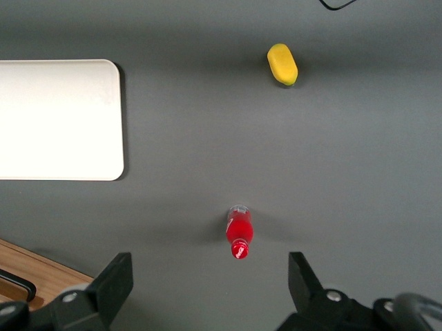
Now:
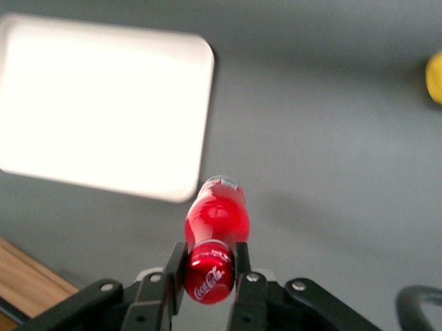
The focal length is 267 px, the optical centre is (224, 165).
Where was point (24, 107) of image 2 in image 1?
out of view
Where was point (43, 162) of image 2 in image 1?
[8, 168]
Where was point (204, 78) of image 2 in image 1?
[115, 88]
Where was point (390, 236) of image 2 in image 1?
[268, 181]
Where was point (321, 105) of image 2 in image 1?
[202, 95]
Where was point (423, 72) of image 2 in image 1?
[267, 61]
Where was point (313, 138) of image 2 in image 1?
[201, 120]
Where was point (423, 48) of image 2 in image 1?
[264, 45]
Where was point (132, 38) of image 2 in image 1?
[58, 66]
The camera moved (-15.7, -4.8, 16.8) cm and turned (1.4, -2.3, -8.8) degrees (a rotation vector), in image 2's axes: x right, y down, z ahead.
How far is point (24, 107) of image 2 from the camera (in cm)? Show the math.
Same point in image 1: out of view, so can't triangulate
Depth ≈ 46.9 cm
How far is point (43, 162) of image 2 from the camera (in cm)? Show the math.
Same point in image 1: (8, 168)
Lens distortion: small
Corrected for the turn = (8, 168) rotated by (-1.4, 2.3, 8.8) degrees = (27, 143)
Shift in y = 143 − 162 = -19 px
Pixels from centre = 143 − 165 = -22 px
Depth = (focal length × move down − pixels from centre × move ahead) ÷ shift = (267 × (-4.8) − (-22) × 16.8) ÷ (-19) = (-1281.6 − (-369.6)) ÷ (-19) = -912 ÷ (-19) = 48.0 cm
